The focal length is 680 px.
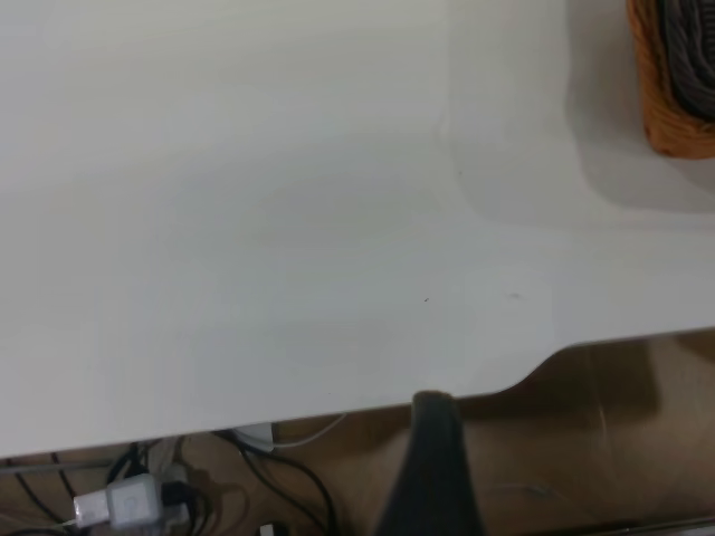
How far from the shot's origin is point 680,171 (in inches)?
18.81

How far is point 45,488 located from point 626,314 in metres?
1.205

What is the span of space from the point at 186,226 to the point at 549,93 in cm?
27.5

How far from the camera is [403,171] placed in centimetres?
48.3

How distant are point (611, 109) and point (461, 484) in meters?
0.453

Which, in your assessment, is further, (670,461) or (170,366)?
(670,461)

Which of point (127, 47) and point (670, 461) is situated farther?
point (670, 461)

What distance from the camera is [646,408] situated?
1235 millimetres

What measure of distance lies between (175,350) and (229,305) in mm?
45

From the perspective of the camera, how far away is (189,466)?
127.0 centimetres

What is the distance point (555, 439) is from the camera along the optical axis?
122.6cm

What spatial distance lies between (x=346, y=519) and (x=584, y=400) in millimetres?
481

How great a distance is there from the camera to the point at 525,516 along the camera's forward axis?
1202 millimetres

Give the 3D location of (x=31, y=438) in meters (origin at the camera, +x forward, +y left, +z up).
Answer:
(0.442, 0.213, -0.104)

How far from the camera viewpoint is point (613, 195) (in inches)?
18.69

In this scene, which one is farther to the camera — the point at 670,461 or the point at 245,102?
the point at 670,461

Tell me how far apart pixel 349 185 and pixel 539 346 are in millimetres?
170

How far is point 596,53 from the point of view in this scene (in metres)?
0.503

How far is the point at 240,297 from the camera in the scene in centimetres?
46.2

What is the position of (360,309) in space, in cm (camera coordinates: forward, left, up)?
(45.8, 0.3, -2.3)

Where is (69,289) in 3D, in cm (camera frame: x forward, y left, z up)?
(46.6, 19.9, -0.9)
